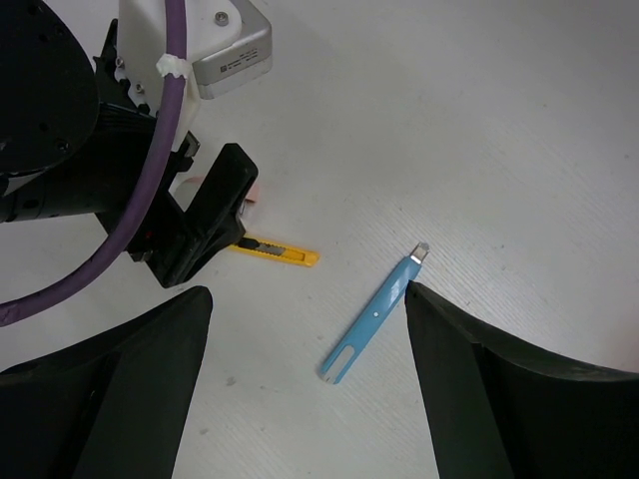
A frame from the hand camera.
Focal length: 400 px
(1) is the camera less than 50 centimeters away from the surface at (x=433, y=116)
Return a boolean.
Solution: True
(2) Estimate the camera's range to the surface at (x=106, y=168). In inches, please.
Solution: Approx. 7.1 inches.
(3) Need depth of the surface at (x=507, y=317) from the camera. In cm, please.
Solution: Approx. 33.5 centimeters.
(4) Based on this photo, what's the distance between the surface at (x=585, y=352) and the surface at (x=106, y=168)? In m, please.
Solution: Approx. 0.379 meters.
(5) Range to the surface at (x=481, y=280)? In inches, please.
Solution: Approx. 13.4 inches.
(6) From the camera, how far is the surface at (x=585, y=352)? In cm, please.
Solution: Approx. 33.1 centimeters.
